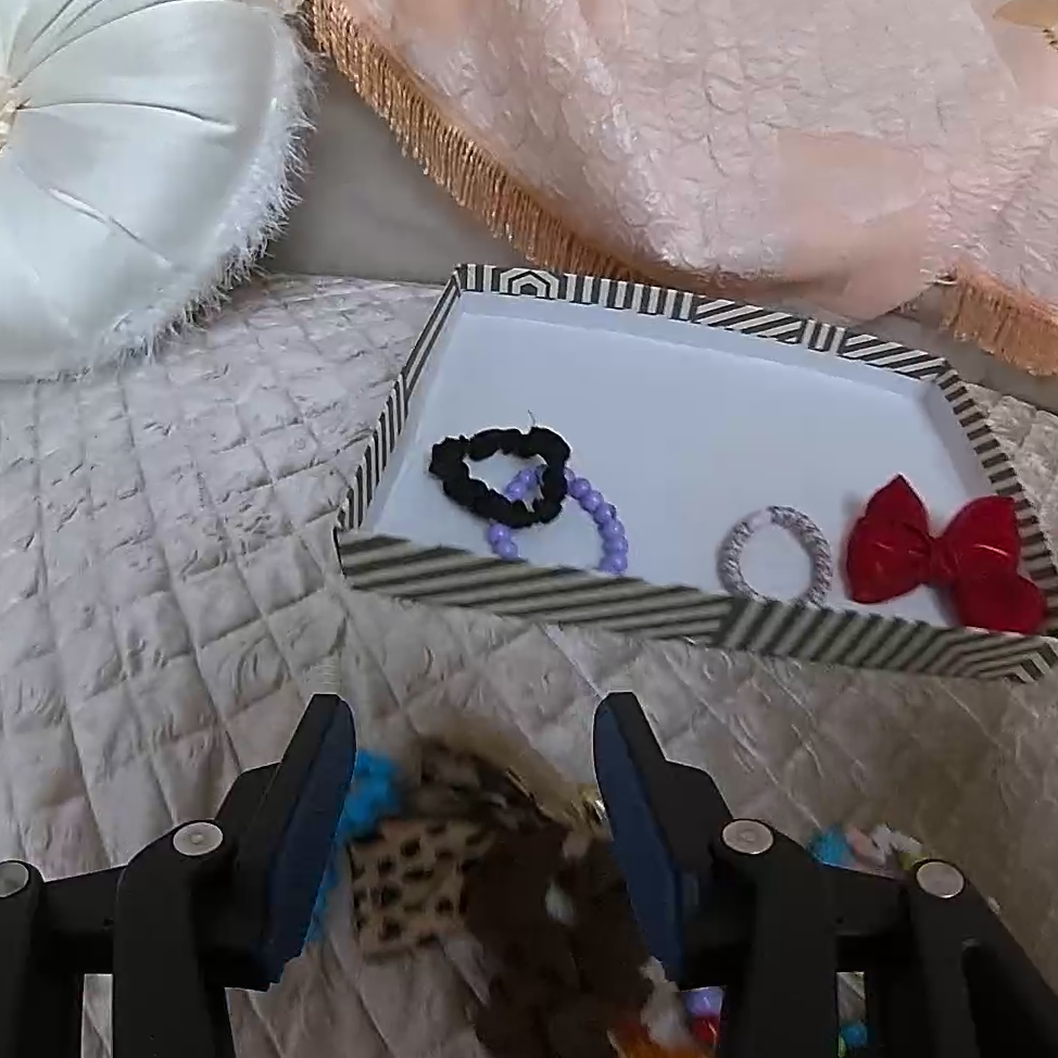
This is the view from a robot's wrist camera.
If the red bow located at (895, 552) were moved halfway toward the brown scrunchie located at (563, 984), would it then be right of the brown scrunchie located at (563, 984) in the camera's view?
Yes
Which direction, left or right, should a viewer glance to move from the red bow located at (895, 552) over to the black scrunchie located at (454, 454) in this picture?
Left
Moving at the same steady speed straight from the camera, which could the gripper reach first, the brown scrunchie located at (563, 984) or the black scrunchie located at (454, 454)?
The brown scrunchie
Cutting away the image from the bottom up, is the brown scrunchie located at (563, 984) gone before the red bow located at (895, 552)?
Yes
